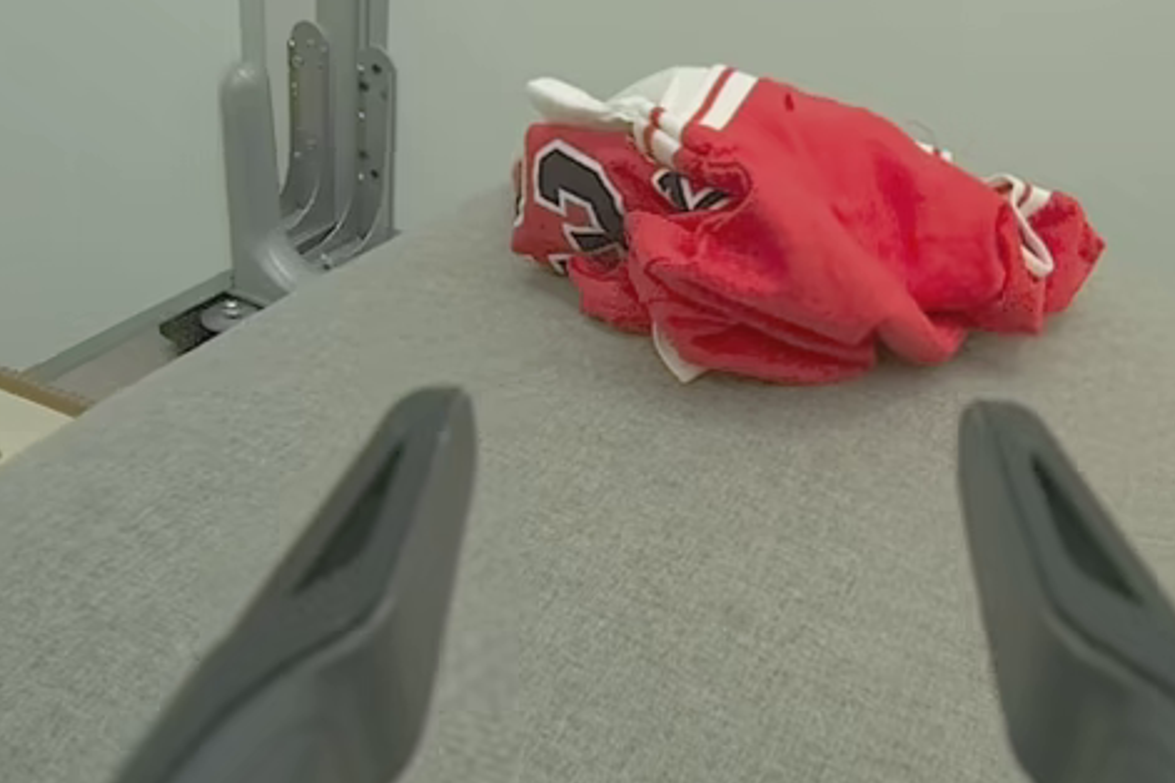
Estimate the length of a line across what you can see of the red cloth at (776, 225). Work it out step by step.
Real size ≈ 20.5 cm
Endpoints: (516, 211), (1101, 244)
Size in pixels = sqrt((1101 - 516)^2 + (244 - 211)^2) = 586 px
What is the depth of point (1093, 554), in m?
0.093
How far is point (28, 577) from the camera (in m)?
0.277
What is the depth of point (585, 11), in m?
0.747
